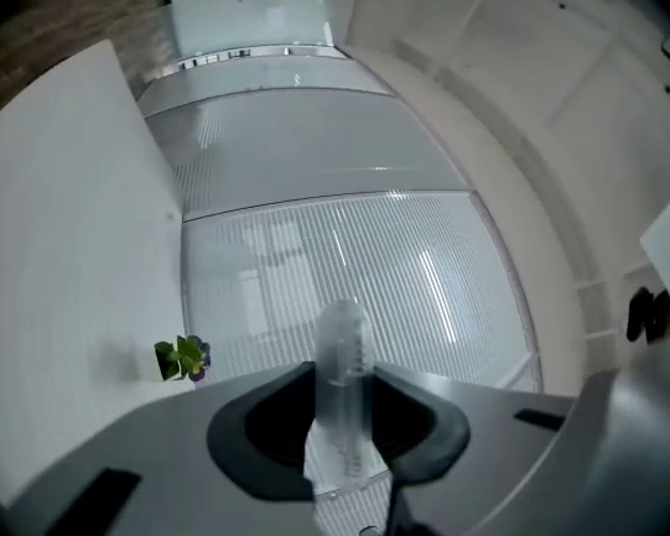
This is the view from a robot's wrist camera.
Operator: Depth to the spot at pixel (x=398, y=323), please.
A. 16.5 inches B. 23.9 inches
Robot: B
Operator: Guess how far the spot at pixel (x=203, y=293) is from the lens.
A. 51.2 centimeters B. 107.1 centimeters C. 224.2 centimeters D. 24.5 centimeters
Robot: A
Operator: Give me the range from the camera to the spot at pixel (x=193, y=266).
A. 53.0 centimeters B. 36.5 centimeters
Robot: A
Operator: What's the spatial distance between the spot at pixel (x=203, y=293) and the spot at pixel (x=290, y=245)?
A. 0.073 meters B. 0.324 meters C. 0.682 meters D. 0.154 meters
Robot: B
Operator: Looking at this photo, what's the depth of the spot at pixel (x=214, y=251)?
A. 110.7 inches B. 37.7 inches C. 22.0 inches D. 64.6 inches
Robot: C
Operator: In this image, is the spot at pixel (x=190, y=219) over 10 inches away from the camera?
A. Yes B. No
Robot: A
